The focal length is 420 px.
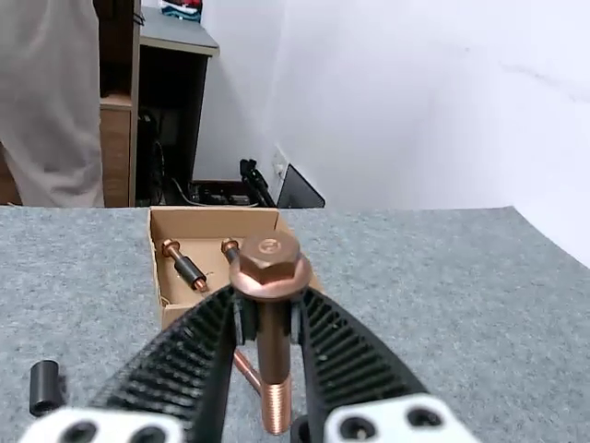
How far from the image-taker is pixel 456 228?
0.628 meters

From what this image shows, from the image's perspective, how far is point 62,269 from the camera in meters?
0.417

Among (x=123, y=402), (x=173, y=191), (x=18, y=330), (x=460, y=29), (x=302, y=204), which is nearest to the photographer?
(x=123, y=402)

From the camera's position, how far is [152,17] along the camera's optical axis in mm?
1583

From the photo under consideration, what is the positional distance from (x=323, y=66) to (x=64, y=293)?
1.007 m

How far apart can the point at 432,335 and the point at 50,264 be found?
1.297 feet

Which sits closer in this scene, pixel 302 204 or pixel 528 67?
pixel 528 67

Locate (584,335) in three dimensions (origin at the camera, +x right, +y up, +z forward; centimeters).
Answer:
(33.8, -13.4, 47.0)

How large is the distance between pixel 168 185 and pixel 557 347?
1.591 m

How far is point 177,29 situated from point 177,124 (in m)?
0.374

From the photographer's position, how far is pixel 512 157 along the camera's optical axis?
0.683 metres

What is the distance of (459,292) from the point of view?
501 mm

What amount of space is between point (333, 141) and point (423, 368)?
85.5cm

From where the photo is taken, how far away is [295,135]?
139.2 centimetres

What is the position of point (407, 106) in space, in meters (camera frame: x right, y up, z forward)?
(0.263, 0.233, 0.896)

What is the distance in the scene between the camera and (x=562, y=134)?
2.008ft

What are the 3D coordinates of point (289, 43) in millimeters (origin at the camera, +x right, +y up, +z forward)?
(18, 571, 1393)

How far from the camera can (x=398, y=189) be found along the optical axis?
0.928 meters

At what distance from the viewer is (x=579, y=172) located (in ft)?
1.952

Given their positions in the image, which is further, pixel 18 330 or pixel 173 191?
pixel 173 191

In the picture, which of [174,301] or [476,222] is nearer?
[174,301]

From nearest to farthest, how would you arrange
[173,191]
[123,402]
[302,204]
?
1. [123,402]
2. [302,204]
3. [173,191]

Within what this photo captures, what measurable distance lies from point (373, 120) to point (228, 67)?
722mm
